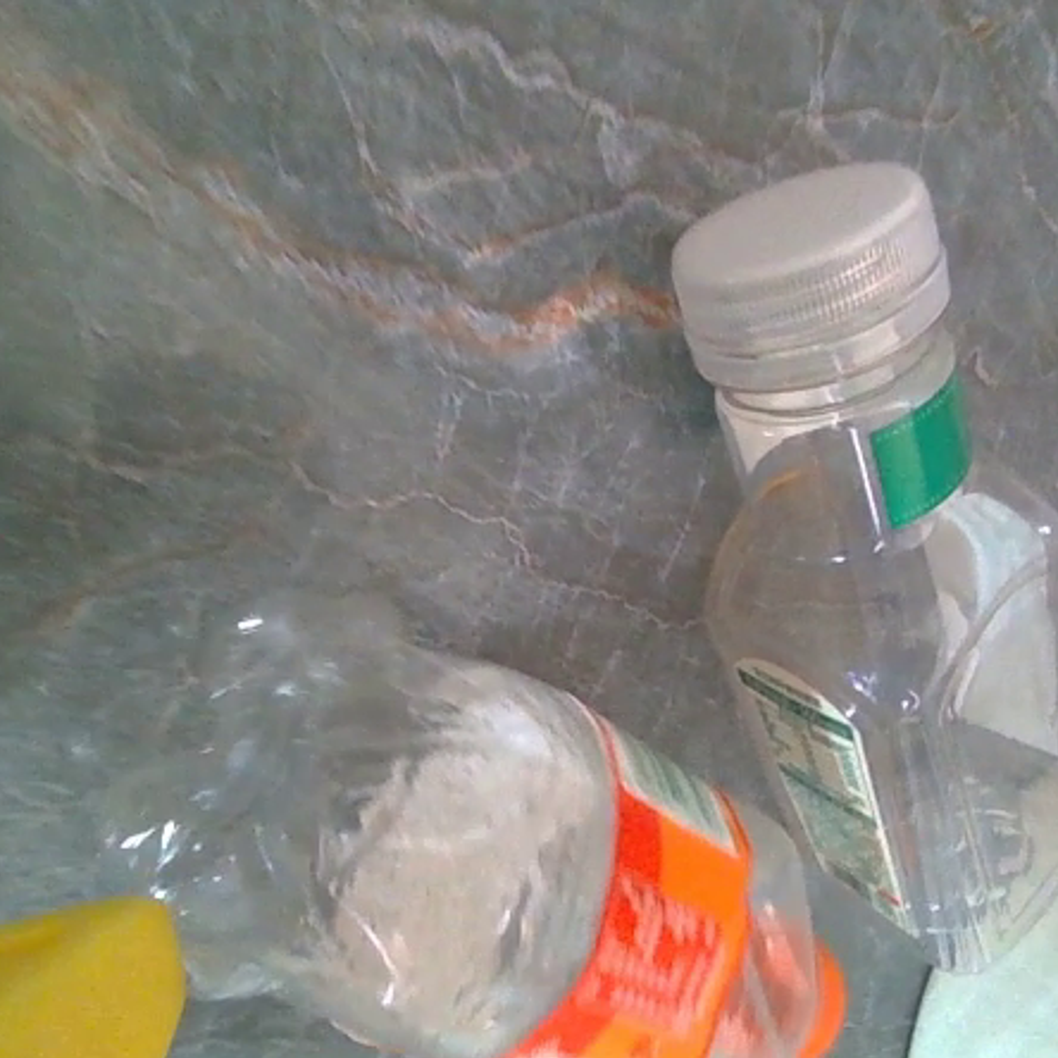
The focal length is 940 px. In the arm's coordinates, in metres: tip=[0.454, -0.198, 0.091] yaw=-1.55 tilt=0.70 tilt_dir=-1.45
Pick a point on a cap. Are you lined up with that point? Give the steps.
Cap: pixel (806, 279)
Where the gripper would land if lowered vertically: (434, 752)
Error right in the image ≈ 0.060 m
Error up in the image ≈ 0.056 m
Image right, in the arm's axes = (cos(yaw), sin(yaw)) = (cos(-1.55), sin(-1.55)) = (0.021, -1.000)
Image up, in the arm's axes = (-sin(yaw), cos(yaw)) = (1.000, 0.021)
Move = error right × image right + error up × image up = 0.060 × (0.021, -1.000) + 0.056 × (1.000, 0.021) = (0.057, -0.059) m
New position = tip + move = (0.454, -0.198) + (0.057, -0.059) = (0.511, -0.257) m
Length of the move = √(0.057² + (-0.059)²) = 0.082 m
Lined up (within 0.02 m)? 0.082 ≥ 0.02, so no
